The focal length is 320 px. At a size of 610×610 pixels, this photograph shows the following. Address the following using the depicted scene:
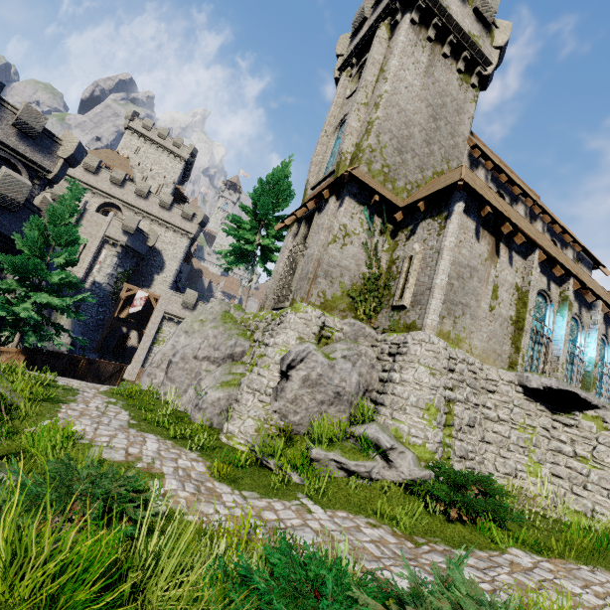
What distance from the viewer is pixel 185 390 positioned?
1368cm

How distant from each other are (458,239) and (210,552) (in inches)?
468

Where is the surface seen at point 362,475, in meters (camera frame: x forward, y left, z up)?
(7.33, -1.34, -3.98)

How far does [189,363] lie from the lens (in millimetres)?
14049

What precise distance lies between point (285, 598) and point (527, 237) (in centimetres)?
1491

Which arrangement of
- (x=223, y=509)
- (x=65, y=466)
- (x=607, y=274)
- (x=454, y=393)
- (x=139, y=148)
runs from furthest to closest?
(x=139, y=148) > (x=607, y=274) > (x=454, y=393) > (x=223, y=509) > (x=65, y=466)

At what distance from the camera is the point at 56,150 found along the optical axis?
23722 mm

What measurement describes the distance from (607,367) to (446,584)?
1978 centimetres

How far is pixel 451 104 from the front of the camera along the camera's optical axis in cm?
1699

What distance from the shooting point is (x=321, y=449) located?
7.71 m

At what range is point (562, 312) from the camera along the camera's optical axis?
1448 centimetres

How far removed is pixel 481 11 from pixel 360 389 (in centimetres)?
2144

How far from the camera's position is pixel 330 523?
5.40 meters

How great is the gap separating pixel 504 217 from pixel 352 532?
12.3 metres

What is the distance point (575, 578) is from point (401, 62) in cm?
1920

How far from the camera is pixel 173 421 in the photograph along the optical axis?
32.4 feet

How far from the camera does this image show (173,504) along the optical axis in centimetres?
494

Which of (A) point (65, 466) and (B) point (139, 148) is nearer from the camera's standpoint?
(A) point (65, 466)

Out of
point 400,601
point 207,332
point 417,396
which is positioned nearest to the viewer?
point 400,601

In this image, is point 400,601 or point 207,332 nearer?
point 400,601

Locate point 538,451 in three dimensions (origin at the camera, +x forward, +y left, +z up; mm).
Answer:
(10473, -7831, -4913)

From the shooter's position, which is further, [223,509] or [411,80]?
[411,80]

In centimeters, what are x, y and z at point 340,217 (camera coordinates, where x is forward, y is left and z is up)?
(1315, -146, 361)
